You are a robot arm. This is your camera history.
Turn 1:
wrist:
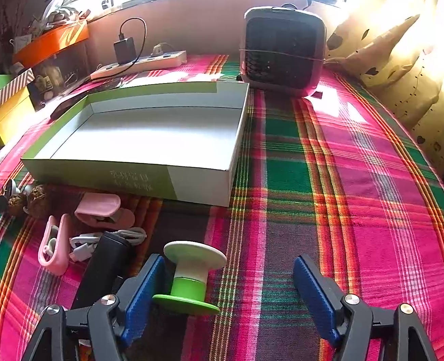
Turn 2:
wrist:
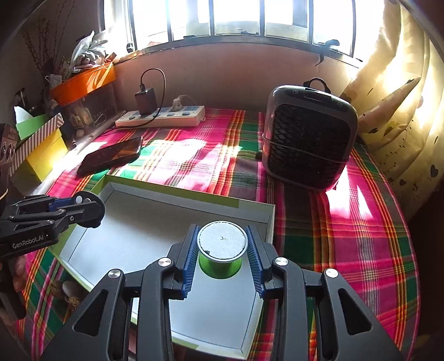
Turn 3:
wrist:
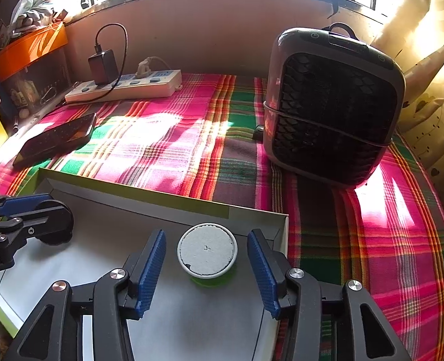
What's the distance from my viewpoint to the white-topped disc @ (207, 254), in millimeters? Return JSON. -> {"result_mm": 108}
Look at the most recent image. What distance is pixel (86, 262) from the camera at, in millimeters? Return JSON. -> {"result_mm": 128}
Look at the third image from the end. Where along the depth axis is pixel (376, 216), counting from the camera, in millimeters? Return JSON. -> {"result_mm": 134}
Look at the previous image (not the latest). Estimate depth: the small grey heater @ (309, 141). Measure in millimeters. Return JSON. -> {"result_mm": 173}
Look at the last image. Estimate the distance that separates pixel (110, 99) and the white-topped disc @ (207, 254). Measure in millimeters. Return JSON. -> {"result_mm": 348}
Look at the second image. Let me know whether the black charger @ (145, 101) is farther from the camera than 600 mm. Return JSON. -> {"result": false}
